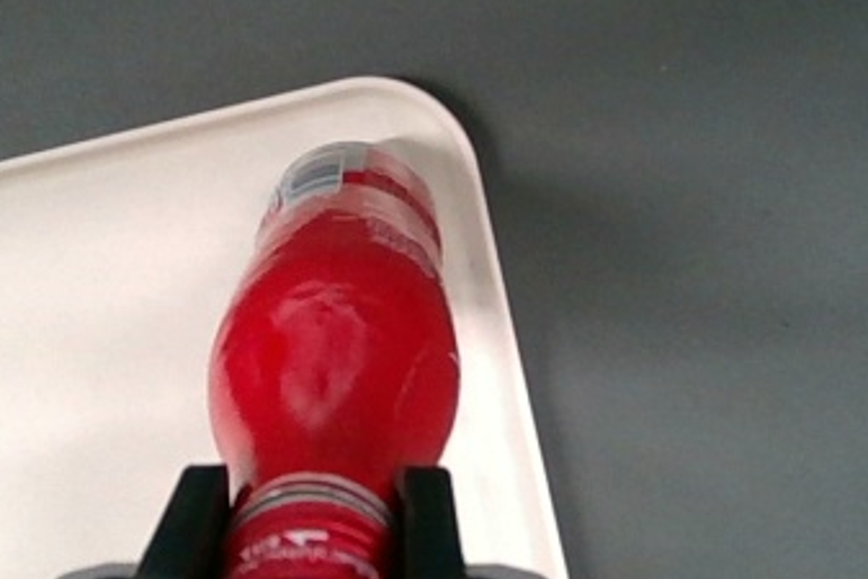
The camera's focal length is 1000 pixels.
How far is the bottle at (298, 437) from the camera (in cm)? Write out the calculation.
Actual span ≈ 4.0 cm
Opposite edges: (215, 437), (446, 437)
Apparent span = 446 - 215 = 231 px
Distance = focal length * actual span / apparent span = 1000 * 4.0 / 231 = 17.3 cm
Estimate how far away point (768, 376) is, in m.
0.31
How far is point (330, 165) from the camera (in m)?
0.26
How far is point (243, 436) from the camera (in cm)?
16.2
